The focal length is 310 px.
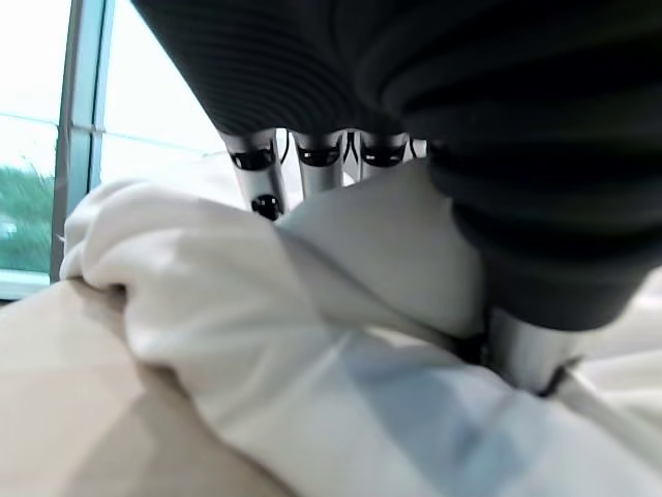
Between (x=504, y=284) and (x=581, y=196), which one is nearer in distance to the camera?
(x=581, y=196)

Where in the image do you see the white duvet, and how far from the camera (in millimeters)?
(311, 300), 87 millimeters

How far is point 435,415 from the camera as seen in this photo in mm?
75

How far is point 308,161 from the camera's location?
5.53 inches

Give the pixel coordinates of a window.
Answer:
[31, 155]

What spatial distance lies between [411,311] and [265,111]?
0.066 meters

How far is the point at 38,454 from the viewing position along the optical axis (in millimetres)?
91

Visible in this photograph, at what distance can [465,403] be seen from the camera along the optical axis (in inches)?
3.04

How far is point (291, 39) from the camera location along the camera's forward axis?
61 mm

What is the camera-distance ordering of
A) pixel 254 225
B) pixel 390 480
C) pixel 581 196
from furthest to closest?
pixel 254 225, pixel 390 480, pixel 581 196

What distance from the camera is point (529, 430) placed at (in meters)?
0.074

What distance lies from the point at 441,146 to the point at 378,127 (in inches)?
1.16

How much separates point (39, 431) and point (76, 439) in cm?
1.3

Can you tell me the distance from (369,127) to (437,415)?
77 millimetres

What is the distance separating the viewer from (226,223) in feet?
0.316

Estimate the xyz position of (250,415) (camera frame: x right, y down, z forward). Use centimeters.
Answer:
(-2.3, 4.0, 8.0)

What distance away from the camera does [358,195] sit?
91 millimetres

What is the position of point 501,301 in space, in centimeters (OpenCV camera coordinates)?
(4.2, 1.1, 8.1)

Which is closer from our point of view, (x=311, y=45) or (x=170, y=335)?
(x=311, y=45)
